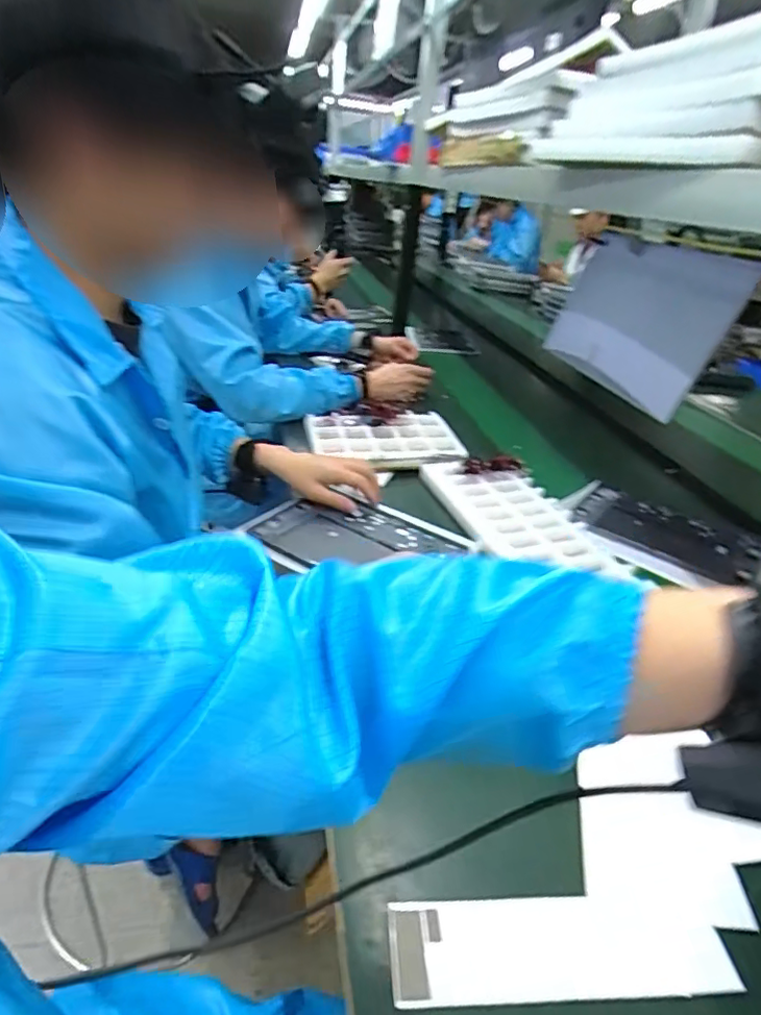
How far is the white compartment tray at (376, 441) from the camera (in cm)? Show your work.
Endpoints: (308, 444), (458, 438)
Physical size: about 26.4 cm
Size in pixels = sqrt((458 - 308)^2 + (444 - 438)^2) = 150 px
Focal length: about 580 px
Depth = focal length * physical size / size in pixels = 580 * 26.4 / 150 = 102.1 cm
